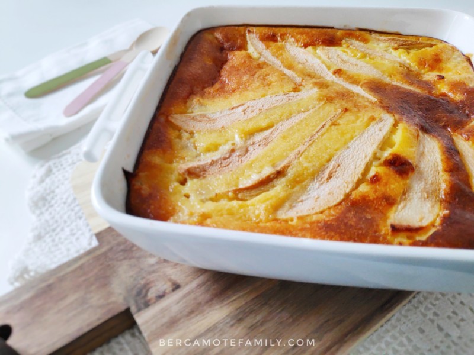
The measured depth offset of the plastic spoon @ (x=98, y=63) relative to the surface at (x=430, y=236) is 19.6 centimeters.
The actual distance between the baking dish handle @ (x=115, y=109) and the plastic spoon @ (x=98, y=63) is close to 17.0 centimeters.
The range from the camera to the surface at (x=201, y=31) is 43.7 centimeters.
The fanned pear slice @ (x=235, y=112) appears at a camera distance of 36.9 centimeters.
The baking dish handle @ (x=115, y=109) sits 34.8 centimeters from the camera.
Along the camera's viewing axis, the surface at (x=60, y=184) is 42.2 centimeters out.
